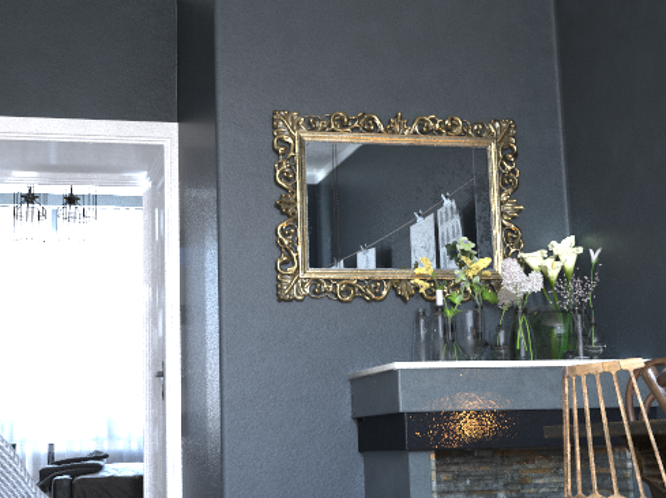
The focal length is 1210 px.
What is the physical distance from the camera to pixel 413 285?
15.9ft

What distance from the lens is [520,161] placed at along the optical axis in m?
5.11

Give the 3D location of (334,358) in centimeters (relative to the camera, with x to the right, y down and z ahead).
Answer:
(0, 43, 475)

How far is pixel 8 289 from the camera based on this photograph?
32.8 feet

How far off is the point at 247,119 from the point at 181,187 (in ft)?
3.28

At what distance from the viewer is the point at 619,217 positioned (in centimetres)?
471

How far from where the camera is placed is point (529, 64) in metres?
5.19

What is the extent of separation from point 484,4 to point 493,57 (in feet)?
0.78

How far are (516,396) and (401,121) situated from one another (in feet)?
4.24

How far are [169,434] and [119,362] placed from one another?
15.2 ft

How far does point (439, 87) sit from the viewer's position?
5.07m

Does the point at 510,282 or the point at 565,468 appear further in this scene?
the point at 510,282

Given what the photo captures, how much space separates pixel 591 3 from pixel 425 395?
6.03 ft

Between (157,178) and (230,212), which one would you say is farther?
(157,178)

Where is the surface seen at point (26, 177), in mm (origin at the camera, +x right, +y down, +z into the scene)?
(-1686, -394, 6597)

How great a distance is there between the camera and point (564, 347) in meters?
4.68

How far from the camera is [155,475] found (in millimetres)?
6498

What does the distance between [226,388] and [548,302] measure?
4.58ft

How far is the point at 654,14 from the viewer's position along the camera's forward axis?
14.6 feet

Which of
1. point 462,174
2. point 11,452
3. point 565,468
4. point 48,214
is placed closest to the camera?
point 11,452

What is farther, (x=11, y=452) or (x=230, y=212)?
(x=230, y=212)

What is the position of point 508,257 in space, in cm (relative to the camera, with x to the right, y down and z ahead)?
(67, 3, 460)

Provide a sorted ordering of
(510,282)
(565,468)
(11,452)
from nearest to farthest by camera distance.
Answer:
1. (11,452)
2. (565,468)
3. (510,282)
